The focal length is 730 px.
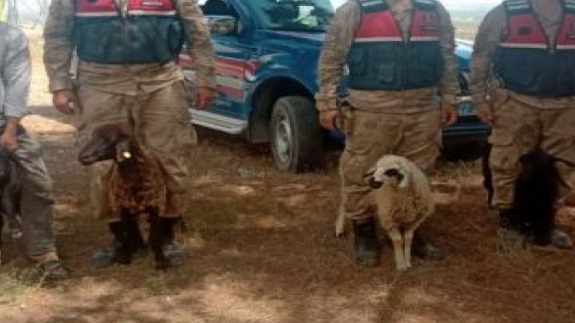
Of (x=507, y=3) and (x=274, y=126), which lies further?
(x=274, y=126)

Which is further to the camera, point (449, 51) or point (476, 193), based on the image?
point (476, 193)

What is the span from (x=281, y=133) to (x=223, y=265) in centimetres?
228

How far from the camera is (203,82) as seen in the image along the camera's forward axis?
413cm

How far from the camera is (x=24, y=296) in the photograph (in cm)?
379

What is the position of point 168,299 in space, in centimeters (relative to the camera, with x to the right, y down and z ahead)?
(-61, 71, 378)

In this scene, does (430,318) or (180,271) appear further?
(180,271)

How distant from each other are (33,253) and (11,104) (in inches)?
33.9

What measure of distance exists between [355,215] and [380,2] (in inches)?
47.6

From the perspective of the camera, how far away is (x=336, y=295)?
3.80 meters

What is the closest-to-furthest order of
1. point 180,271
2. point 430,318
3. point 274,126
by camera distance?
point 430,318, point 180,271, point 274,126

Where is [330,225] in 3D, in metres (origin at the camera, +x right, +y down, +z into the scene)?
(0.28, 0.42, 4.86)

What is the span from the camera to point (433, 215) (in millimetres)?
4892

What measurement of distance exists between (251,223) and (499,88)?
72.8 inches

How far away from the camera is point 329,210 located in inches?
203

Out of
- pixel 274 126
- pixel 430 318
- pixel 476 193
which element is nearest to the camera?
pixel 430 318

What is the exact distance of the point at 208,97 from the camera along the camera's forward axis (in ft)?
13.7

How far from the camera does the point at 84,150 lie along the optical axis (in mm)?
3775

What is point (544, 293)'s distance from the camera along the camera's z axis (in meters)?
3.77

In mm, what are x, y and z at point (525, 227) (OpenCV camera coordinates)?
(1400, 389, 4382)

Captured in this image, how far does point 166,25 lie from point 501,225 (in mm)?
2320

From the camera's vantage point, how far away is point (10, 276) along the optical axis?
157 inches

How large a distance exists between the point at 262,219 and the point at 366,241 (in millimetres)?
1036
